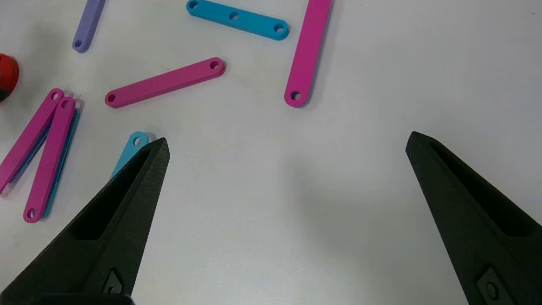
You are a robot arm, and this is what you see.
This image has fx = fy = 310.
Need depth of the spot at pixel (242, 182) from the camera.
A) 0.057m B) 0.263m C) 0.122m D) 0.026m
B
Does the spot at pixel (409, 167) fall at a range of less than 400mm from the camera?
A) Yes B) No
A
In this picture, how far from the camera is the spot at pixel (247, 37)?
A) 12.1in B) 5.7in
A
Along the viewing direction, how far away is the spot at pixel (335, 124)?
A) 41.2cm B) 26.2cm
B
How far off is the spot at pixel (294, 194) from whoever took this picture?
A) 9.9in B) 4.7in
A
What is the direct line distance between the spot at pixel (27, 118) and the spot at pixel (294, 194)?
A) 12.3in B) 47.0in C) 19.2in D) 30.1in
A
